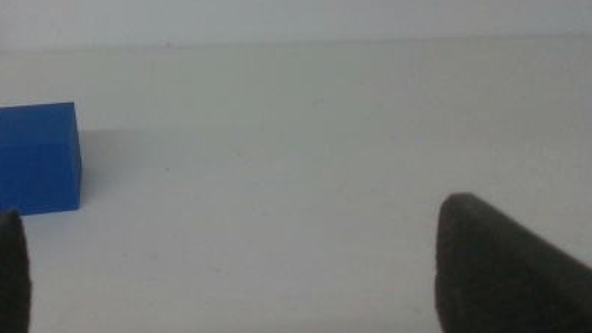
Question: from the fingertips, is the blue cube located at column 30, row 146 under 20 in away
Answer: yes

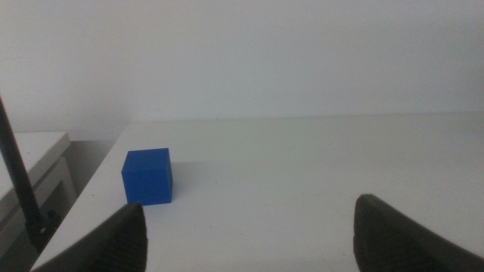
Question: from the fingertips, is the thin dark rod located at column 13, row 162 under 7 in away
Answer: no

